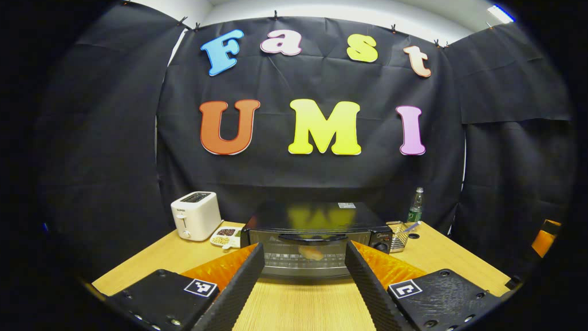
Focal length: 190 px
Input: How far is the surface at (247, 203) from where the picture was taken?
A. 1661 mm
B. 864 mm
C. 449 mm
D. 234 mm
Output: B
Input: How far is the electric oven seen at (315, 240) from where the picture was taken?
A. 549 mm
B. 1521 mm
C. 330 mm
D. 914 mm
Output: C
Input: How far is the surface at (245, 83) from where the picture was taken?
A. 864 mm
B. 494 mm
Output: A
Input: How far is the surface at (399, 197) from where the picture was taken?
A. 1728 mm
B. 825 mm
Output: B
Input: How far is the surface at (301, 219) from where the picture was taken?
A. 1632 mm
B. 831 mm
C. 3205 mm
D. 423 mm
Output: D
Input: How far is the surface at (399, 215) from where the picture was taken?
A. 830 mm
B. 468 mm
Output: A
